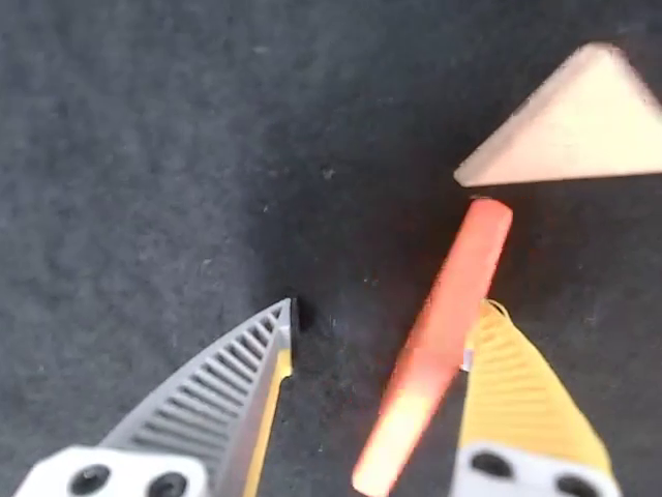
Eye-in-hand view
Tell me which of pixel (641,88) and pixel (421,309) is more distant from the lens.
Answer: Pixel (421,309)
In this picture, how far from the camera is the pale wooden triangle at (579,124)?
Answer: ~87 millimetres
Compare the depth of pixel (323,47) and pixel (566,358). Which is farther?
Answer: Pixel (566,358)
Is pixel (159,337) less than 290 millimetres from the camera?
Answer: Yes
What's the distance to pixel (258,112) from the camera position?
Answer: ~91 millimetres
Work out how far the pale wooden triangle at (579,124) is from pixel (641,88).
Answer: ~12 millimetres
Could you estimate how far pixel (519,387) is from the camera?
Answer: ~91 millimetres
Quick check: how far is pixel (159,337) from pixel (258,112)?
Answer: ~62 millimetres
